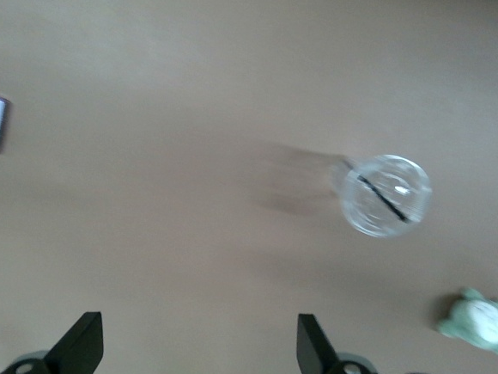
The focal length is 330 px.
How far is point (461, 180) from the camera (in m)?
0.521
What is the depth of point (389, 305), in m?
0.581
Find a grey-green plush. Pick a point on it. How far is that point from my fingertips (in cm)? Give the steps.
Where the fingertips would meet: at (203, 321), depth ≈ 16.4 cm
Grey-green plush: at (471, 319), depth ≈ 52.5 cm
Forward = object depth − fingertip depth = 52.5 − 16.4 = 36.1 cm
Right of the fingertips ≈ 40.3 cm
Down from the fingertips ≈ 12.9 cm
Total distance = √(forward² + right² + down²) = √(36.1² + 40.3² + 12.9²) = 55.6 cm
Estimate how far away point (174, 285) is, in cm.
58.3
